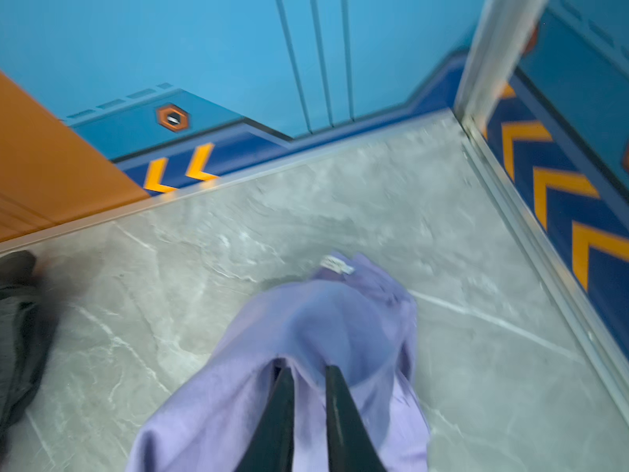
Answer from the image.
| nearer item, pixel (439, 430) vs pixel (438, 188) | pixel (439, 430) |
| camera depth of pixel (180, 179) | 48.2 centimeters |
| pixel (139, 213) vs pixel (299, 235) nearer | pixel (299, 235) |
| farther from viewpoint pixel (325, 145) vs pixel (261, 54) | pixel (325, 145) |
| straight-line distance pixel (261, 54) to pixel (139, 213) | 33.0 centimeters |
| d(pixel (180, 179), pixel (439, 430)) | 51.2 centimeters |
